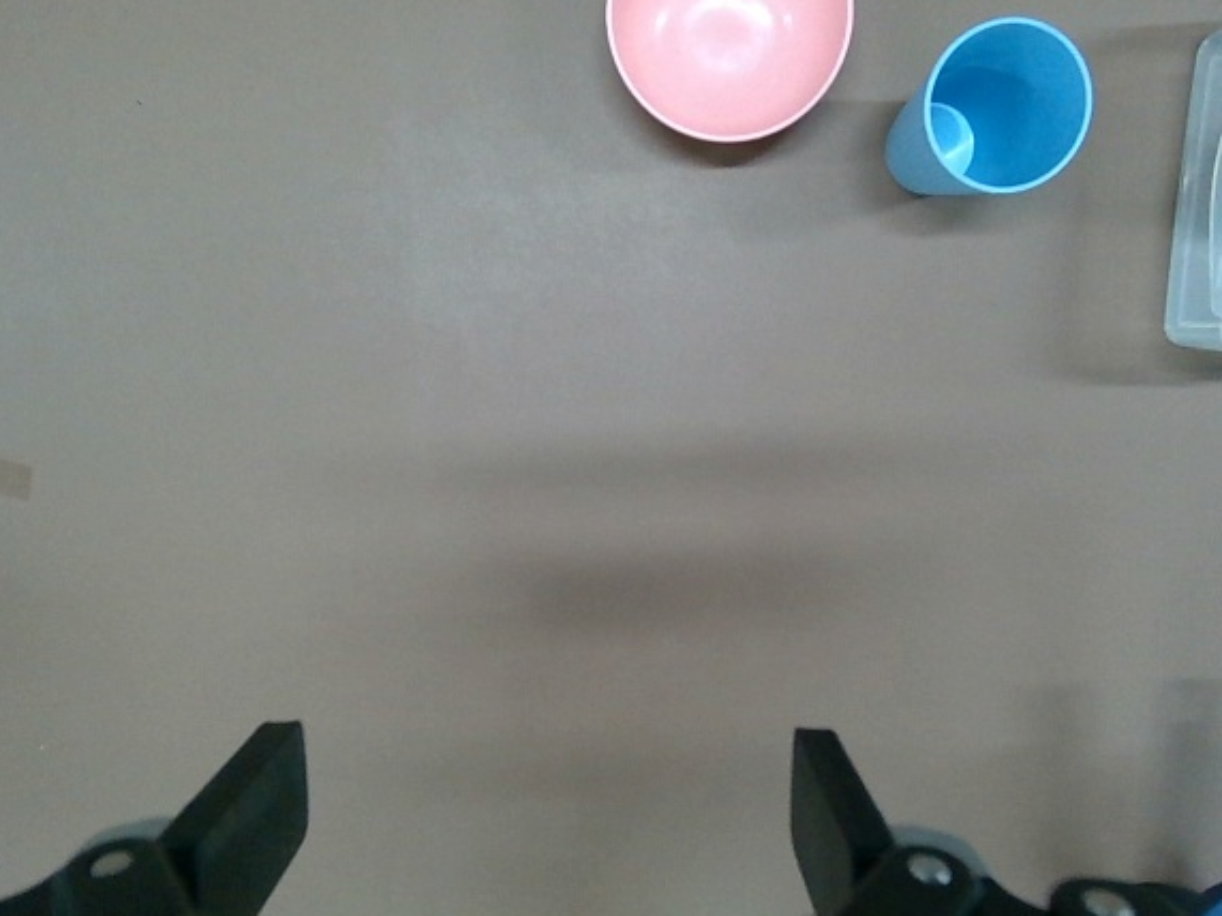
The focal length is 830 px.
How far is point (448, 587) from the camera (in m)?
0.56
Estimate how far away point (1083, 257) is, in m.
0.52
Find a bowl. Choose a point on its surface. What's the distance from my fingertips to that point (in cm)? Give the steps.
Where the fingertips would meet: at (556, 745), depth: about 16.4 cm
Bowl: at (726, 18), depth: about 48.8 cm
Ahead = object depth - fingertip depth = 48.8 - 16.4 = 32.4 cm
Right of the fingertips: about 7.9 cm
Down from the fingertips: about -31.2 cm
Distance = sqrt(ahead^2 + right^2 + down^2) = sqrt(32.4^2 + 7.9^2 + (-31.2)^2) = 45.7 cm
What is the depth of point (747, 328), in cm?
52.8
